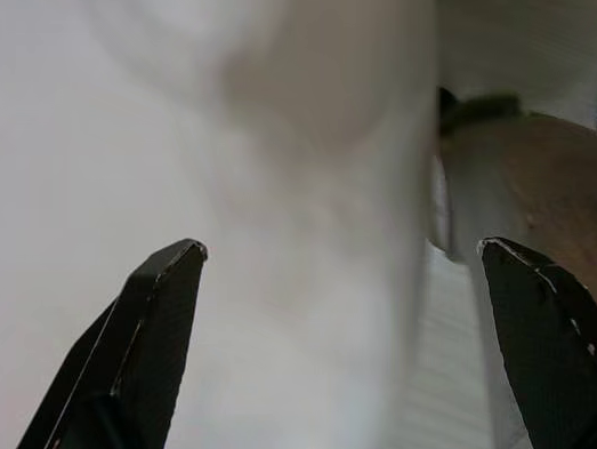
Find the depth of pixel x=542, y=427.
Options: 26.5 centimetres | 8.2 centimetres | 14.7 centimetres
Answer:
8.2 centimetres
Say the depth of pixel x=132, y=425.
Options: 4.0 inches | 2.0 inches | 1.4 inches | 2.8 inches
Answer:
2.8 inches
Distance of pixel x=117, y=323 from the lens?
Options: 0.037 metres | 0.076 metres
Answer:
0.076 metres
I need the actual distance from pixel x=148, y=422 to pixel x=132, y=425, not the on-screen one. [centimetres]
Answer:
0.5 centimetres
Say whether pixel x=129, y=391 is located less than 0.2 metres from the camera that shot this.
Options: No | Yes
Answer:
Yes
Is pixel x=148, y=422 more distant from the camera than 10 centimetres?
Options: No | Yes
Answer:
No
